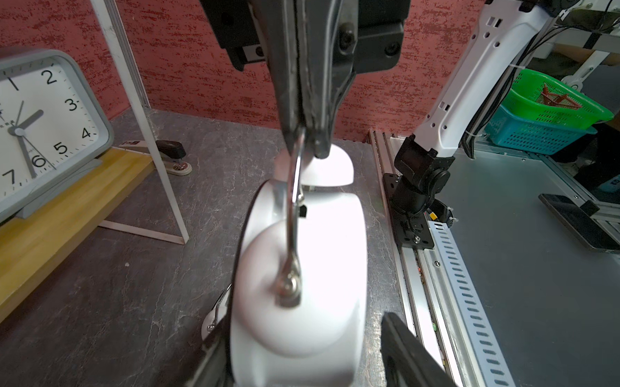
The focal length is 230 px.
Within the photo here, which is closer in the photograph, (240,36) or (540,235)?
(240,36)

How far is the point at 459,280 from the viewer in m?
0.404

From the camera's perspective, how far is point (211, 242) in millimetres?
403

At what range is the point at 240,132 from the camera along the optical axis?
0.657 meters

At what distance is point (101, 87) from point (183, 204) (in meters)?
0.455

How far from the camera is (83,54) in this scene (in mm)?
562

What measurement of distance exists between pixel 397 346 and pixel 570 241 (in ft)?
2.229

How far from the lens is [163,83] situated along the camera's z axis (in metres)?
0.712

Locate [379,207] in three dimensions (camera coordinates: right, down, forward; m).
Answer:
(0.150, 0.029, 0.510)

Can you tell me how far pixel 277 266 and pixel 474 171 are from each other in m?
0.749

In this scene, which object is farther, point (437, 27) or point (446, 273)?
point (437, 27)

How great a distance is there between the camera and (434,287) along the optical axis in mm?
392

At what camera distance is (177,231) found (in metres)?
0.410

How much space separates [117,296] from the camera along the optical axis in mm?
325

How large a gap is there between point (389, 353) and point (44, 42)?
78.0 cm

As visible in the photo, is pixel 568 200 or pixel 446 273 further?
pixel 568 200

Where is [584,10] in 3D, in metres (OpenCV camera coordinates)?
(0.310, -0.194, 0.265)

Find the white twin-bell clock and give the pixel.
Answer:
[335,238]
